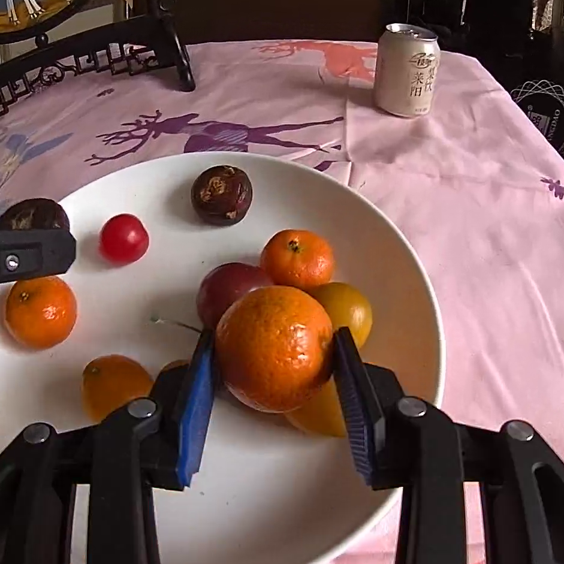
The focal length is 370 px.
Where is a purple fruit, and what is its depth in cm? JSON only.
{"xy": [227, 289], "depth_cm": 16.6}
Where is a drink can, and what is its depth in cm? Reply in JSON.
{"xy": [407, 70], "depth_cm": 31.2}
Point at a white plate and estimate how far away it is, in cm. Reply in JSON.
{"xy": [404, 262], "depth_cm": 18.3}
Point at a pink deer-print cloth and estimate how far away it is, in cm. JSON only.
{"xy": [524, 244], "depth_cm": 22.2}
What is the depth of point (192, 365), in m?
0.099
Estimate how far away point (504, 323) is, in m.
0.184
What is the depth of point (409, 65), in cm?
30.8
